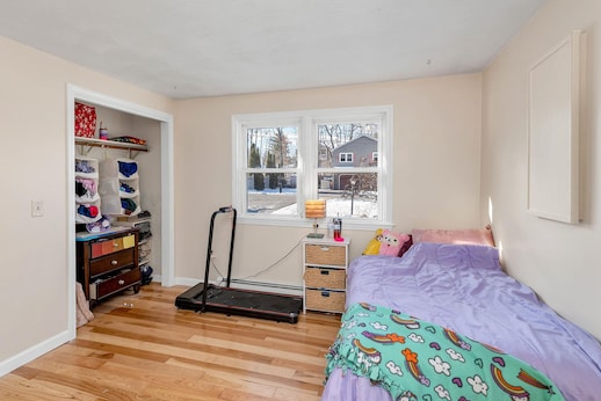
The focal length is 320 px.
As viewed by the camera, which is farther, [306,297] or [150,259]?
[150,259]

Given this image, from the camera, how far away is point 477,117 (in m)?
3.23

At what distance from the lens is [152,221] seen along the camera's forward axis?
4206 millimetres

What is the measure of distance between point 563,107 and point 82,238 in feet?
12.4

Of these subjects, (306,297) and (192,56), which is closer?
(192,56)

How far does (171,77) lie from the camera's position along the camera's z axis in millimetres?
3046

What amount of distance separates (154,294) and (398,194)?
9.76 feet

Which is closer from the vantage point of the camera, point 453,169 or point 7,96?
point 7,96

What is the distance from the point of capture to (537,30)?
2.09 m

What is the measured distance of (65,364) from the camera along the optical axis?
2.32 m

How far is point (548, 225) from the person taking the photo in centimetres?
201

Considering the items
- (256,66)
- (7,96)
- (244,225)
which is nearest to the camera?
(7,96)

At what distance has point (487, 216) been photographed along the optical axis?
3064 mm

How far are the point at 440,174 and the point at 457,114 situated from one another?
1.99 ft

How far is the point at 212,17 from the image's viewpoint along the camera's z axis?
6.44 feet

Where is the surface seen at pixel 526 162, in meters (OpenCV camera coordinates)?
(1.50, -0.26, 2.28)

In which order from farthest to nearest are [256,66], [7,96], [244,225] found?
[244,225] > [256,66] > [7,96]

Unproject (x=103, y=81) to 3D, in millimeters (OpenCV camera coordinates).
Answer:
(-1872, -1130, 2914)

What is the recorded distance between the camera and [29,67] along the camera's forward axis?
7.48ft

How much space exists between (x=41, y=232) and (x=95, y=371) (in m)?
1.14

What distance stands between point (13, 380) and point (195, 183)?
2424 mm

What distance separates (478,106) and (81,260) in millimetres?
4139

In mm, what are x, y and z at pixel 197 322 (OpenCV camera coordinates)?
(-983, 1157, 3053)
